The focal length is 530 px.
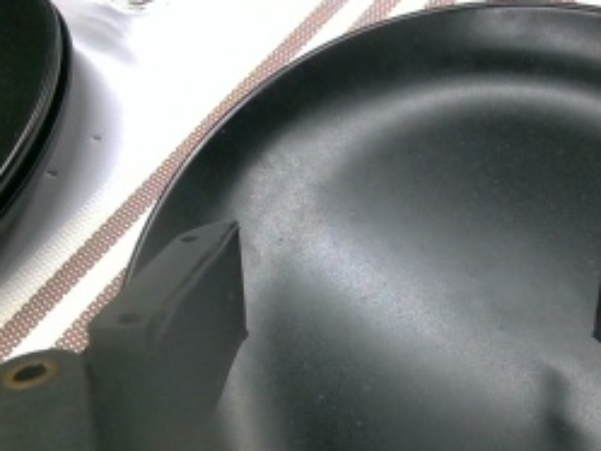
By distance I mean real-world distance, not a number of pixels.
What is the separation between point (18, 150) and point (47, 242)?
0.04 meters

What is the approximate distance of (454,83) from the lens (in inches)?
7.16

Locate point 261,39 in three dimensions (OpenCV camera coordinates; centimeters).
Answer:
(-1.6, -8.4, 24.0)

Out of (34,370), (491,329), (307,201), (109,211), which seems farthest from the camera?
(109,211)

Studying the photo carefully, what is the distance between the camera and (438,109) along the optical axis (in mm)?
181

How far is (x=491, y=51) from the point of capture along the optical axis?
0.18 metres

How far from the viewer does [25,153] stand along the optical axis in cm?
19.4

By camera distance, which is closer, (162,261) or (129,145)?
(162,261)

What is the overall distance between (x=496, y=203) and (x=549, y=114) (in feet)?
0.13

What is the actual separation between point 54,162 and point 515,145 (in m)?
0.19

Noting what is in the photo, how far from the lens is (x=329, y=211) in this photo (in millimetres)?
176

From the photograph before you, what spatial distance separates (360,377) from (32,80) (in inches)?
6.78

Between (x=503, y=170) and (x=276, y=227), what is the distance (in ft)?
0.25

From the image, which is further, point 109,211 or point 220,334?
point 109,211

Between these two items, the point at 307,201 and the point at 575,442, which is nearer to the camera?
the point at 575,442

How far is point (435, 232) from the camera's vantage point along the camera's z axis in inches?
6.40

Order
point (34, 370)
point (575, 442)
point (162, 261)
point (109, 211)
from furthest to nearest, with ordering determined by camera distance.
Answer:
point (109, 211) > point (575, 442) > point (162, 261) > point (34, 370)

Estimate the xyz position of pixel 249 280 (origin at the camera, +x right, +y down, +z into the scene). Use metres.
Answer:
(-0.015, 0.018, 0.171)

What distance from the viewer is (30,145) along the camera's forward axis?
0.643 feet

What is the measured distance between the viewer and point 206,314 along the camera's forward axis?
0.282 ft

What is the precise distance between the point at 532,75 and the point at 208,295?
5.64 inches

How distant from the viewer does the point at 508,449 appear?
12.8cm

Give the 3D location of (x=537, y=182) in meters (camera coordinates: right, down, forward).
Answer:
(0.076, -0.014, 0.159)
